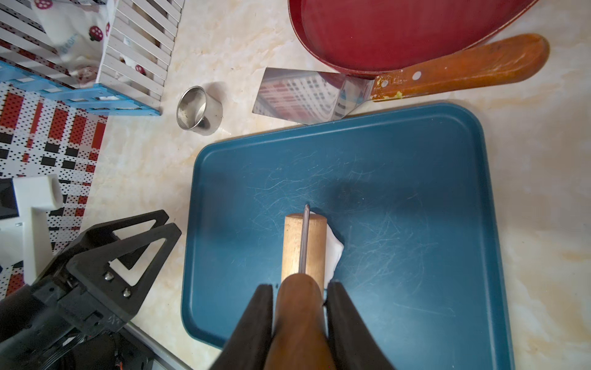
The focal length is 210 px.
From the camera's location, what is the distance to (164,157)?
409 mm

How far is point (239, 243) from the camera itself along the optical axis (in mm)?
294

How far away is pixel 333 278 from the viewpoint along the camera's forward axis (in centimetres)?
23.4

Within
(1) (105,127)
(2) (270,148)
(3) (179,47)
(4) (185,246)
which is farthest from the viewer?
(1) (105,127)

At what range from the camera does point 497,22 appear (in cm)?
20.2

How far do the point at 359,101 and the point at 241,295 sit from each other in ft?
0.925

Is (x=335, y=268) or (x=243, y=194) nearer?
(x=335, y=268)

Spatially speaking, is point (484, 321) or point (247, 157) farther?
point (247, 157)

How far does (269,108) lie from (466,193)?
26.0 centimetres

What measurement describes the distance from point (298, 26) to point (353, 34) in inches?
3.21

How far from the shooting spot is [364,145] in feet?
0.796

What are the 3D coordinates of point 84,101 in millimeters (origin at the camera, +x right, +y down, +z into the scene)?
(-475, -167, 463)

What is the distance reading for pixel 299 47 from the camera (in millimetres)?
310

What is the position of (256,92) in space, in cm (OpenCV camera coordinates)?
(-6.3, -13.3, 33.1)

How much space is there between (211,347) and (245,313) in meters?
0.293

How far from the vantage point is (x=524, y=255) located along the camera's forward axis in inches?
6.89

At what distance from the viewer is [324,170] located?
0.846 feet
